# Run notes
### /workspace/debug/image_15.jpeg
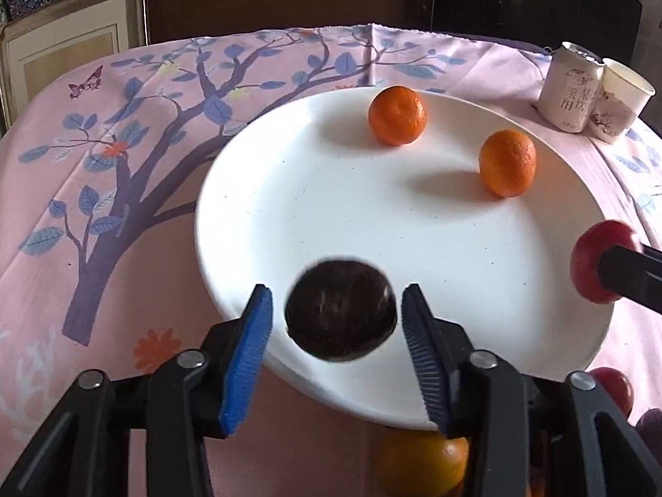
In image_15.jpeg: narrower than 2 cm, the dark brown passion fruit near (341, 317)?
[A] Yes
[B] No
[B]
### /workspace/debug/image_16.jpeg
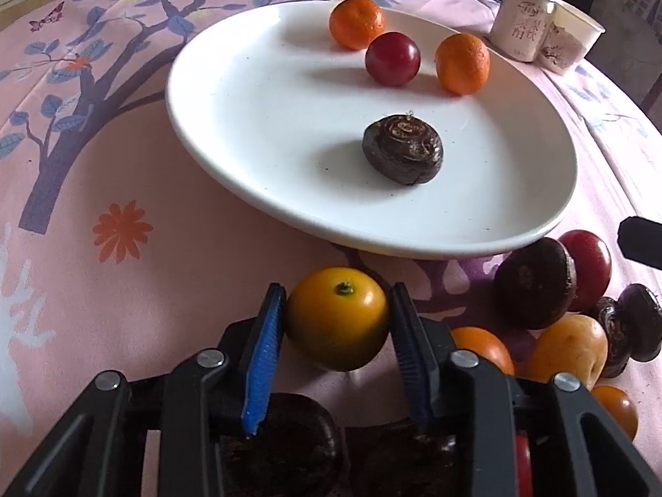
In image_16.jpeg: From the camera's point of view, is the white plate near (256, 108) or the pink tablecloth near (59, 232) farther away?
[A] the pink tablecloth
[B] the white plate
[B]
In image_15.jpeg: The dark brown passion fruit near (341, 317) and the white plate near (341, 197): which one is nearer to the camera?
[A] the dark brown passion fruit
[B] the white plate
[A]
